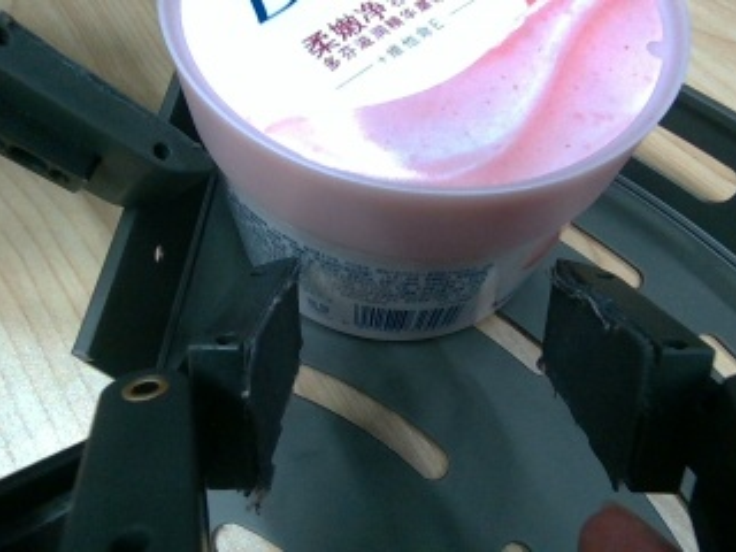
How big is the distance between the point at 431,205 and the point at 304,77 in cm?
2.5

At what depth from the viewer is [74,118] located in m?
0.103

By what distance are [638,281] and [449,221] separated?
0.319 ft

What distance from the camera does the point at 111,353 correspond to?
0.104m

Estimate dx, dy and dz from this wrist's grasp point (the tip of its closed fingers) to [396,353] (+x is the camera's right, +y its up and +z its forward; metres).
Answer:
(-0.002, -0.012, 0.021)

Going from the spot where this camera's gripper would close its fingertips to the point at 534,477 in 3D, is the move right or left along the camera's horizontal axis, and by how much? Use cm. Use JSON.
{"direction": "right", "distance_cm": 3.1}

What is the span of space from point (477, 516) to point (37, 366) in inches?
4.62

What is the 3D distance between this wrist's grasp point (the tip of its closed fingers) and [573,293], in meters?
0.036

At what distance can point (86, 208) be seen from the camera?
0.152 meters

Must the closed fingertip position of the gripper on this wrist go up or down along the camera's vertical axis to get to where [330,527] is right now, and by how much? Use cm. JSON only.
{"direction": "down", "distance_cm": 5.0}

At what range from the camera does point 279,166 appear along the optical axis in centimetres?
6.4

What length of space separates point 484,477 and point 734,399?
0.226ft

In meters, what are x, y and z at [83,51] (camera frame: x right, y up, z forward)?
(-0.103, 0.082, 0.181)

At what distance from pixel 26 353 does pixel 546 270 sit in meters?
0.145

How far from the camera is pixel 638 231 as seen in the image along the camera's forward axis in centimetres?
15.3

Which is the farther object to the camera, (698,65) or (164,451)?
(698,65)

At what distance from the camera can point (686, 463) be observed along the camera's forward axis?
72 mm

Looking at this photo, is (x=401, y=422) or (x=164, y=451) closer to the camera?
(x=164, y=451)

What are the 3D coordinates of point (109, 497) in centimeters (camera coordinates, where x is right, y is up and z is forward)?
(-2.6, -2.2, 4.9)

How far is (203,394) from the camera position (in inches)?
2.66

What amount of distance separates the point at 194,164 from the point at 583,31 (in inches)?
3.41

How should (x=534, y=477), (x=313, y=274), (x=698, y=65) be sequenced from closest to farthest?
(x=313, y=274) < (x=534, y=477) < (x=698, y=65)

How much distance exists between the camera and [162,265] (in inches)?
4.84

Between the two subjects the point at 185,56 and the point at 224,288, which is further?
the point at 224,288

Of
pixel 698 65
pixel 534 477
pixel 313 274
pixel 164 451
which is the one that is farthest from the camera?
pixel 698 65

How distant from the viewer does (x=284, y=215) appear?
0.246ft

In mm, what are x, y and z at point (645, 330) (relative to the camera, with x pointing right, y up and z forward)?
(41, -8, 73)
